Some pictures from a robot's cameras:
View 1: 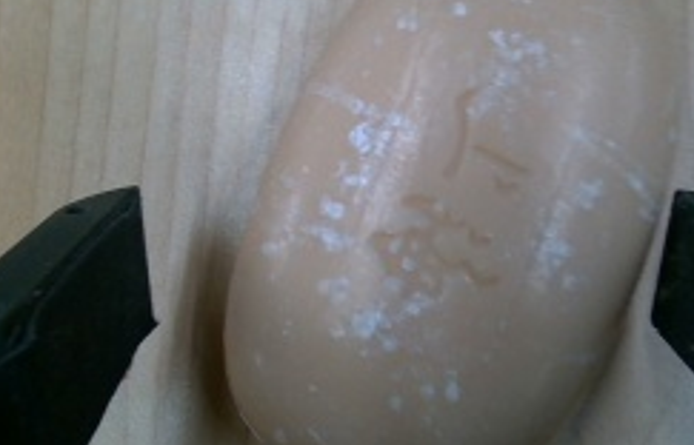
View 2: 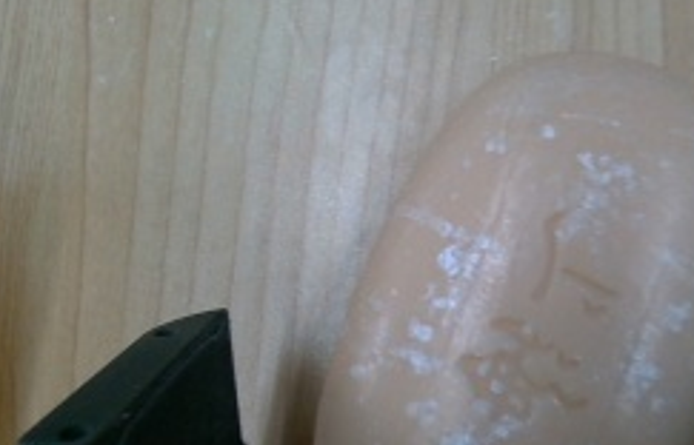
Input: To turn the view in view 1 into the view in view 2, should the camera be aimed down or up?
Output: up
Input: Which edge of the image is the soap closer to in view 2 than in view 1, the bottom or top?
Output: bottom
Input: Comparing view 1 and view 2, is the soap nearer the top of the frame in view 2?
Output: no
